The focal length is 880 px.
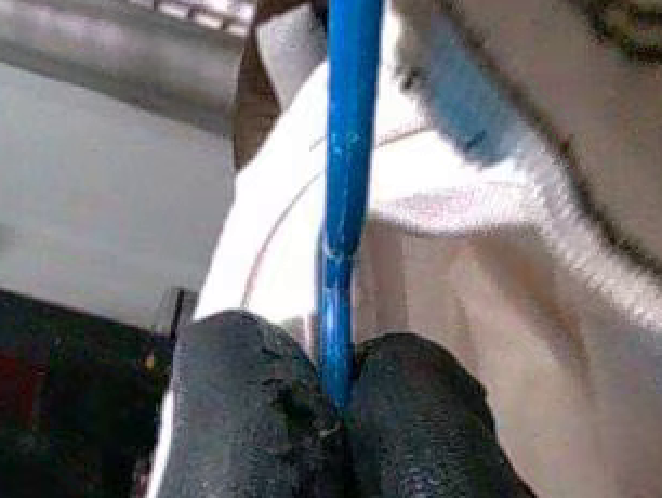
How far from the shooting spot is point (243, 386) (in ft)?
0.245

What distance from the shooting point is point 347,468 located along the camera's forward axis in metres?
0.072

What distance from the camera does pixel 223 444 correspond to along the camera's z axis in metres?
0.068

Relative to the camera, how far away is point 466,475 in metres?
0.068

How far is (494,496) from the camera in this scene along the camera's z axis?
0.219ft

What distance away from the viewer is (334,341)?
87 millimetres

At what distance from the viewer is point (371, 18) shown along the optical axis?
76 mm

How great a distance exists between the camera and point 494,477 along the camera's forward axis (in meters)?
0.069

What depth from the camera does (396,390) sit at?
80 mm
